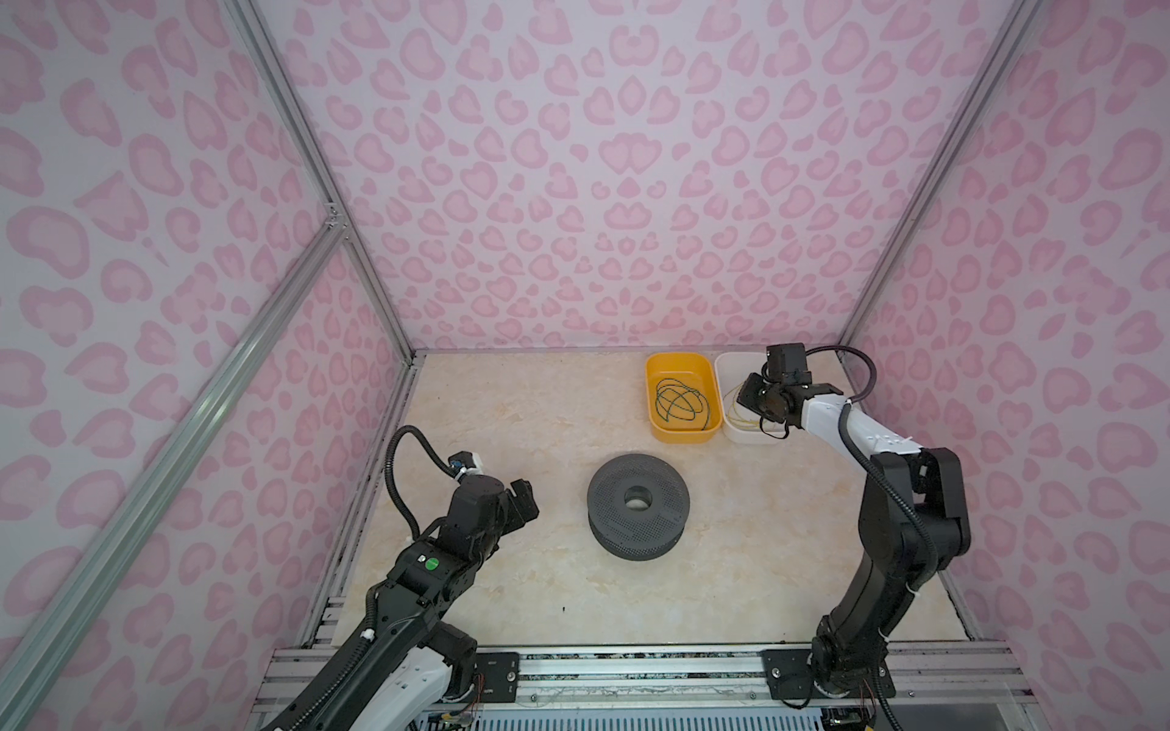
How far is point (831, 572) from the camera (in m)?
0.857
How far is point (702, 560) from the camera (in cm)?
87.6
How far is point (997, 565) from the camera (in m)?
0.801
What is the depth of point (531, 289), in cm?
111.5
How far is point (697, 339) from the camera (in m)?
1.251
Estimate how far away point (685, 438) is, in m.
1.057
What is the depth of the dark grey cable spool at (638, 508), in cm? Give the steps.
Actual size ≈ 20.1 cm
Endpoints: (585, 508), (690, 508)
Size in the image = 690 − 585 = 105 px
Focal length ≈ 460 px
Depth = focal length × actual size / size in the image = 460 × 20.1 / 105 = 88.1 cm
